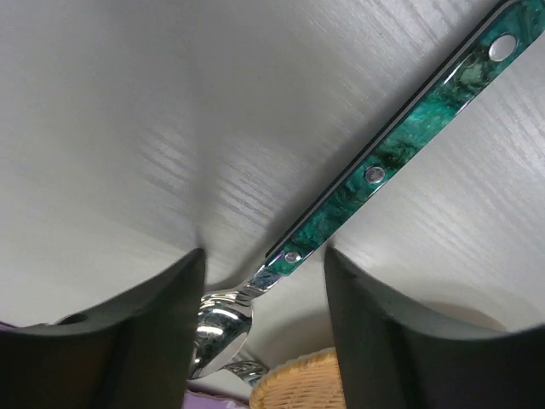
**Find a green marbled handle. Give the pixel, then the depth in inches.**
(400, 141), 3.9 inches

